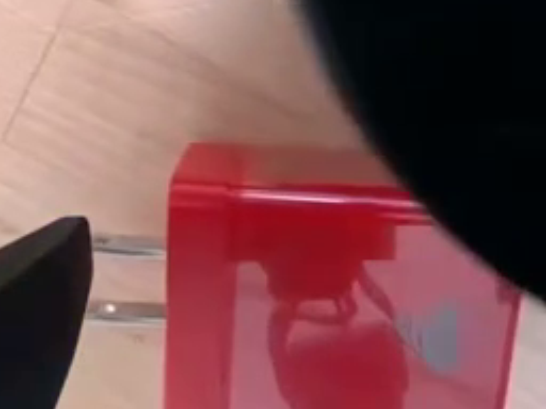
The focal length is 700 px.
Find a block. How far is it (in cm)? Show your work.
Location: (335, 335)
Endpoints: (167, 287), (519, 305)
Apparent size = √((519 − 167)² + (305 − 287)²) = 352 px
Physical size ≈ 5.5 cm
Depth = focal length × physical size / apparent size = 700 × 5.5 / 352 = 10.9 cm
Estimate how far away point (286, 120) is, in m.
0.13
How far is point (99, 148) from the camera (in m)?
0.13
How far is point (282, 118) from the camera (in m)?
0.13
